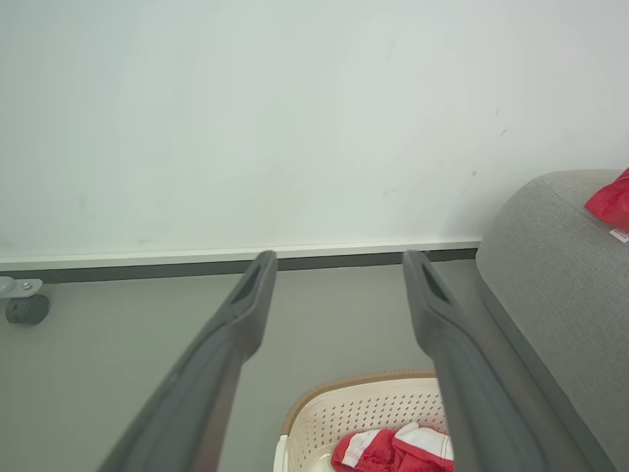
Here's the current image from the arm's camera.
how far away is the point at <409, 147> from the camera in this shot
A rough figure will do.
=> 24 inches.
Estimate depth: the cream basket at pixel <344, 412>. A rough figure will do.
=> 17 inches.
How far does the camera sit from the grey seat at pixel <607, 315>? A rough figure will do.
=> 15 inches.
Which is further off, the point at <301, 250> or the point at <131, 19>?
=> The point at <301, 250>.
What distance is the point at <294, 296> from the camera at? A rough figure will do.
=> 27 inches.
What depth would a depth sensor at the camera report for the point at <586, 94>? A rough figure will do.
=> 23 inches.
